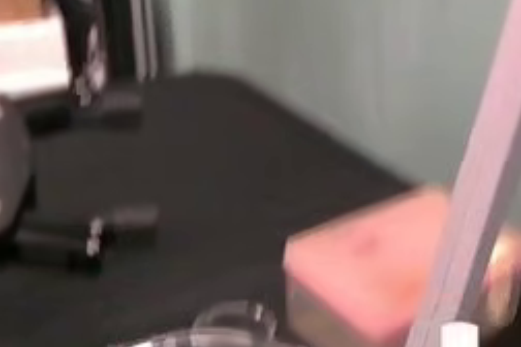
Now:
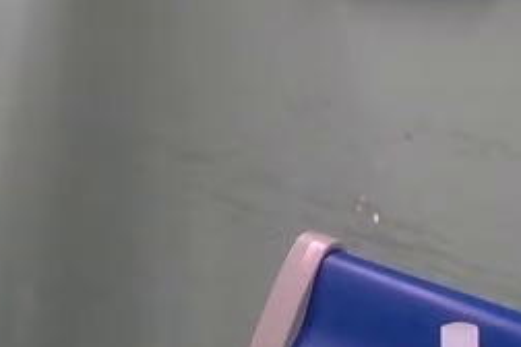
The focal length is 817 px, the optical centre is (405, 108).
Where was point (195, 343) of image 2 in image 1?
[399, 50]
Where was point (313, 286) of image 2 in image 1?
out of view
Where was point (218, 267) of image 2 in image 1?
out of view
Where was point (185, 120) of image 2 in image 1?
out of view
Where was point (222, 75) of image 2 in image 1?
out of view
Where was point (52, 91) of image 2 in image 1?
out of view
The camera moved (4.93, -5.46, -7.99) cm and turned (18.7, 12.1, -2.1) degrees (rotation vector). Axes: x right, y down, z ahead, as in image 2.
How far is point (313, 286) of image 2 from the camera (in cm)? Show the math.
In image 1: out of view, so can't triangulate
Estimated depth: about 39.7 cm
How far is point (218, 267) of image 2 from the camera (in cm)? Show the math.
In image 1: out of view, so can't triangulate
Estimated depth: about 107.2 cm
